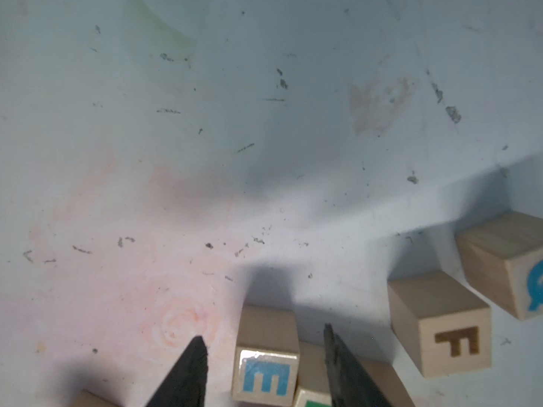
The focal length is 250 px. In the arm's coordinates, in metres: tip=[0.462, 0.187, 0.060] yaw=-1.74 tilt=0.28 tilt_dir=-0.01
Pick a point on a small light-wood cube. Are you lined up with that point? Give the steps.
Small light-wood cube: at (439, 314)
Spot straight below the gripper: (263, 282)
Error right in the image: about 0.077 m
Error up in the image: about 0.003 m
Image right, in the arm's axes = (cos(yaw), sin(yaw)) = (cos(-1.74), sin(-1.74)) = (-0.168, -0.986)
Image up, in the arm's axes = (-sin(yaw), cos(yaw)) = (0.986, -0.168)
Move = error right * image right + error up * image up = 0.077 * (-0.168, -0.986) + 0.003 * (0.986, -0.168) = (-0.010, -0.076) m
New position = tip + move = (0.462, 0.187) + (-0.010, -0.076) = (0.452, 0.111) m
Length of the move = sqrt((-0.010)^2 + (-0.076)^2) = 0.077 m
Lined up (within 0.02 m)? 0.077 >= 0.02, so no
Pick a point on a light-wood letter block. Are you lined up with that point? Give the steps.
Light-wood letter block: at (267, 337)
Spot straight below the gripper: (263, 282)
Error right in the image: about 0.003 m
Error up in the image: about -0.016 m
Image right, in the arm's axes = (cos(yaw), sin(yaw)) = (cos(-1.74), sin(-1.74)) = (-0.168, -0.986)
Image up, in the arm's axes = (-sin(yaw), cos(yaw)) = (0.986, -0.168)
Move = error right * image right + error up * image up = 0.003 * (-0.168, -0.986) + (-0.016) * (0.986, -0.168) = (-0.016, 0.000) m
New position = tip + move = (0.462, 0.187) + (-0.016, 0.000) = (0.446, 0.187) m
Length of the move = sqrt((-0.016)^2 + 0.000^2) = 0.016 m
Lined up (within 0.02 m)? 0.016 < 0.02, so yes
